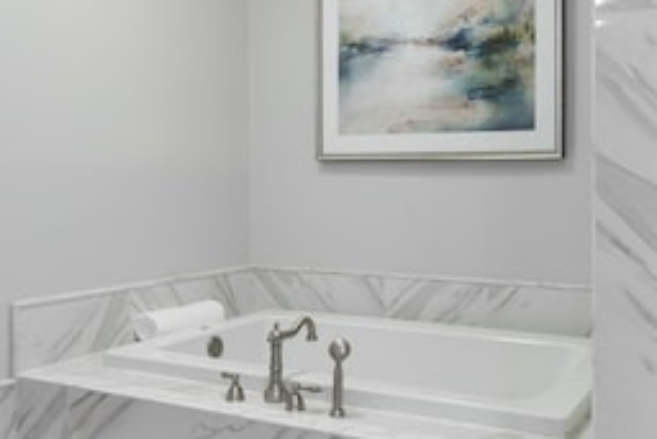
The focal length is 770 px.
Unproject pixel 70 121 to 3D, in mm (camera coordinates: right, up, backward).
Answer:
(-929, 363, -2907)

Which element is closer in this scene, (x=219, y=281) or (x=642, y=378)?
(x=642, y=378)

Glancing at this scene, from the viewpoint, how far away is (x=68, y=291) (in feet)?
9.65

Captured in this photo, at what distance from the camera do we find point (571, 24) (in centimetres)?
291

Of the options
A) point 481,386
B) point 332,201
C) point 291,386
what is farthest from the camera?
point 332,201

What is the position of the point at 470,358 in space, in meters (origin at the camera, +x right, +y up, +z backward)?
(0.56, -0.53, -3.00)

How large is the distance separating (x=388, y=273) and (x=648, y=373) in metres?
2.08

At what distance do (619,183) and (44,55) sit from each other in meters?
2.16

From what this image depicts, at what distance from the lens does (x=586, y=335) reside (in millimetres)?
2932

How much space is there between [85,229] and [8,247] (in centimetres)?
31

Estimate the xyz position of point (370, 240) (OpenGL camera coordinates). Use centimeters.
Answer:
(20, -9, -345)

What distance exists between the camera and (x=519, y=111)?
3.03m

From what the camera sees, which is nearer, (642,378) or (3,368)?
(642,378)

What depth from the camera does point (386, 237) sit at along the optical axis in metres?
3.41

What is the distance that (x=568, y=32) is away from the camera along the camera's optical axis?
291cm

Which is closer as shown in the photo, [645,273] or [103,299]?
[645,273]

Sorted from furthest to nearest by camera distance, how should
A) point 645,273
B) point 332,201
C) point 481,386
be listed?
point 332,201 → point 481,386 → point 645,273

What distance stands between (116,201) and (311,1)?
127 cm

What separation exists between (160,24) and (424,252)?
1.47 m

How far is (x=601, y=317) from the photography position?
138 centimetres

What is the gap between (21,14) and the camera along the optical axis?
273 centimetres

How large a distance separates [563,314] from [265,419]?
135 cm

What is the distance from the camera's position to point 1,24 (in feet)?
8.77
